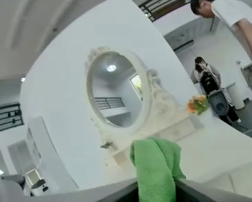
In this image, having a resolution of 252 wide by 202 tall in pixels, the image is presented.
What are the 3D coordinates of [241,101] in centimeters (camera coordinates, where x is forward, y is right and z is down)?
(160.6, 286.0, -18.0)

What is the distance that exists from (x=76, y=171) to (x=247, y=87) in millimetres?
4474

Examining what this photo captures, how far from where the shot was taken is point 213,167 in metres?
0.143

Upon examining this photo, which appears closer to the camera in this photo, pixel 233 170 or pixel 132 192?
pixel 132 192

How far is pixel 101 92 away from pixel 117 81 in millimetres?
175

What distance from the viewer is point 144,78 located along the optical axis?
62.3 cm

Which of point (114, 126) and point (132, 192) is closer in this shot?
point (132, 192)

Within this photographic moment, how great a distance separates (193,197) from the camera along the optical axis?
39 mm

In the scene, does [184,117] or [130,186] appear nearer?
[130,186]

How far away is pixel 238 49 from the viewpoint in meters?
1.963

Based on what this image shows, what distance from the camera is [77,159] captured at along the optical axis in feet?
3.379

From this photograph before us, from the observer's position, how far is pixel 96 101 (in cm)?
88.2

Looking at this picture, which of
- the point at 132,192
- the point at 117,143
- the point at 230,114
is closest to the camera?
the point at 132,192

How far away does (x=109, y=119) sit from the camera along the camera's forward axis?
0.822 m

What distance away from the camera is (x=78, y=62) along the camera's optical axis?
3.073 ft

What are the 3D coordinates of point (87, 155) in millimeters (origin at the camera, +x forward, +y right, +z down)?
(930, -393, 498)

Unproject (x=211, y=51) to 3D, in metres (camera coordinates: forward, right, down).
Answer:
(2.389, 2.412, -1.685)

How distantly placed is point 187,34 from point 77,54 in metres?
2.899

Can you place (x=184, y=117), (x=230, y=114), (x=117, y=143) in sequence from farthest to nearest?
(x=230, y=114)
(x=117, y=143)
(x=184, y=117)

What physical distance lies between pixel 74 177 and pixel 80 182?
0.343 feet

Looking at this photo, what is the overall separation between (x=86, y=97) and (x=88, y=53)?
1.157ft

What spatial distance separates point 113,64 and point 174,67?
1.466 feet

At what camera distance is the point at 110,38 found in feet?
2.530
